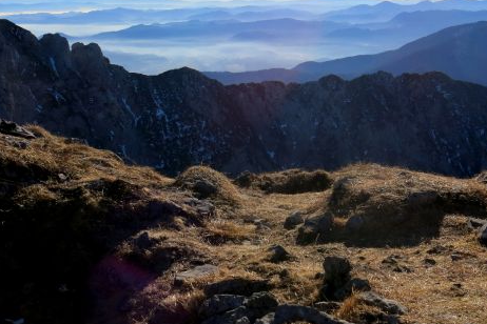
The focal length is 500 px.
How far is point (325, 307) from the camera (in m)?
6.676
